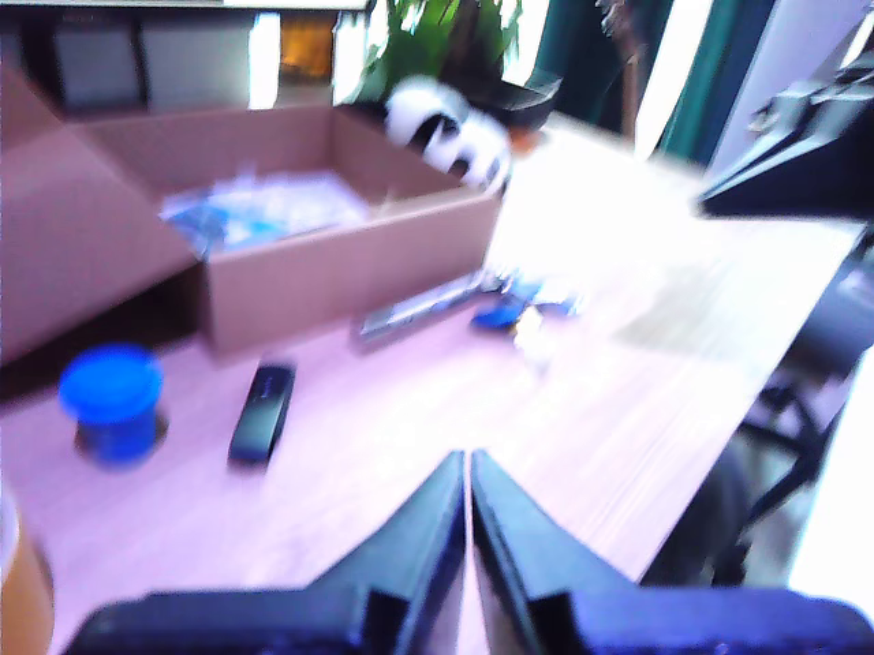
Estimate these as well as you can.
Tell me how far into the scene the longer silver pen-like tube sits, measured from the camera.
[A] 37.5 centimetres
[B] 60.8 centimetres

[A]

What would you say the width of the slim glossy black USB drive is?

2.0 centimetres.

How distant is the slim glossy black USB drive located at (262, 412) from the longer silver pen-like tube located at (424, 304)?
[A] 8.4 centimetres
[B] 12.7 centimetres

[B]

